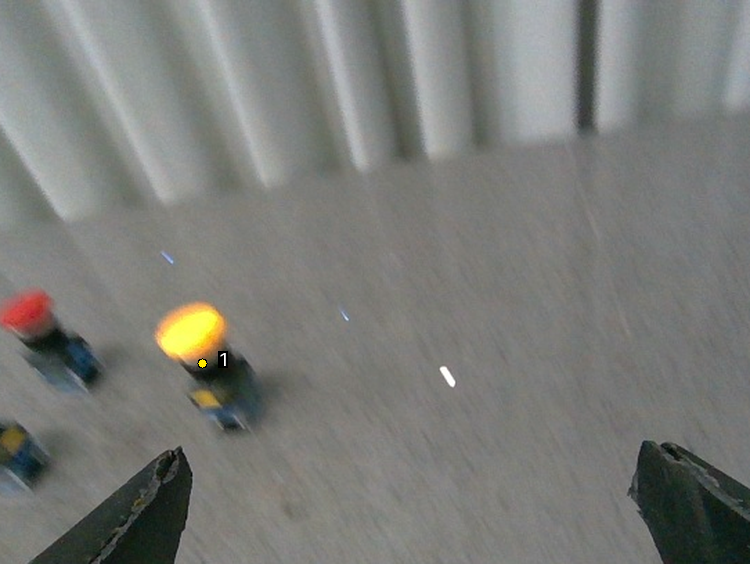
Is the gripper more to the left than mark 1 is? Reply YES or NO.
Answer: NO.
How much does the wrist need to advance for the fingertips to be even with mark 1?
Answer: 193mm.
